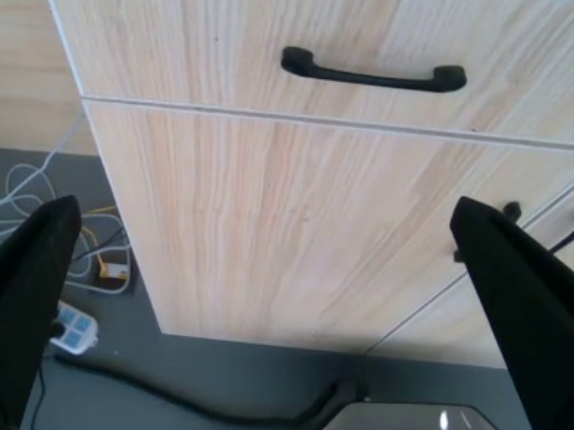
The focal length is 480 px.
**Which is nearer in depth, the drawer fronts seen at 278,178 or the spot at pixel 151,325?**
the drawer fronts seen at 278,178

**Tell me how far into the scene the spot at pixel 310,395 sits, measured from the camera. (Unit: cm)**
about 100.7 centimeters

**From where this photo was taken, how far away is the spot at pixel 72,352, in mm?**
about 955 millimeters

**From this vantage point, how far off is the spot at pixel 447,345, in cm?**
about 93.3 centimeters

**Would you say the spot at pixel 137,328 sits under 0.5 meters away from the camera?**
no

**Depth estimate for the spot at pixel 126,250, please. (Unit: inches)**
about 42.2 inches

